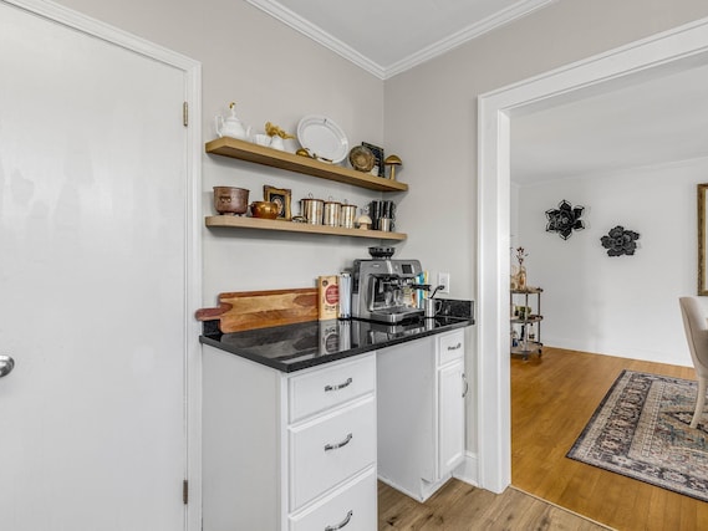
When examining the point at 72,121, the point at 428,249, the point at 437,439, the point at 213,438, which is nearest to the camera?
the point at 72,121

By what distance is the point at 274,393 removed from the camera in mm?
1245

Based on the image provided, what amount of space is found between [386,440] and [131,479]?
122cm

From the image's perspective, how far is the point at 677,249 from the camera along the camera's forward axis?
4.48 m

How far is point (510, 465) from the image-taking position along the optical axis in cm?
221

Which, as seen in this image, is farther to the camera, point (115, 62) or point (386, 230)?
point (386, 230)

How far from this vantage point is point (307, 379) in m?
1.29

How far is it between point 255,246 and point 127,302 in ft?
2.01

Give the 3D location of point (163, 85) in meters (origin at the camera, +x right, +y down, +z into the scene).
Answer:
(-0.78, -0.74, 1.55)

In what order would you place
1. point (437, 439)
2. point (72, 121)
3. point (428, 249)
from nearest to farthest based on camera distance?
point (72, 121)
point (437, 439)
point (428, 249)

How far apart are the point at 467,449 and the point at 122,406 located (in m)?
1.74

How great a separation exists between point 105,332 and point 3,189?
0.56 meters

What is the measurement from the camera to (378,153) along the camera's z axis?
2436mm

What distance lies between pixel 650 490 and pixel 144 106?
3.06m

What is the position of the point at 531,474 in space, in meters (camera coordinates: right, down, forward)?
(1.02, 1.20, 2.18)

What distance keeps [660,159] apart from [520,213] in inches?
69.1

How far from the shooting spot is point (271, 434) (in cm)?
125

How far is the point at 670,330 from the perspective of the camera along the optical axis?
452 cm

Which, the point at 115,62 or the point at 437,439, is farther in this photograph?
the point at 437,439

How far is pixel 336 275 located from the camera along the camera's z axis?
2218 mm

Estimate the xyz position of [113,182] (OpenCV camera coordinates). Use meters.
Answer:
(-0.90, -0.31, 1.41)

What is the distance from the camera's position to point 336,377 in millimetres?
1386

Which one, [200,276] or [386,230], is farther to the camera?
[386,230]
